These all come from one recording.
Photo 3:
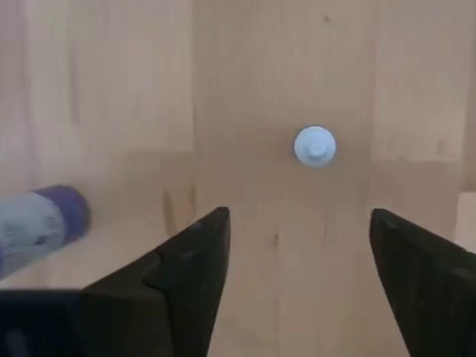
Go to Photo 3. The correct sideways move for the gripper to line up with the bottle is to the left.
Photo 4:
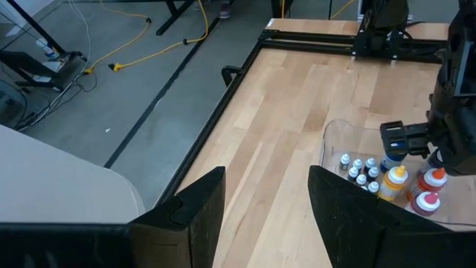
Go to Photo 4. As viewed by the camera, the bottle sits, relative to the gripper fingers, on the right.
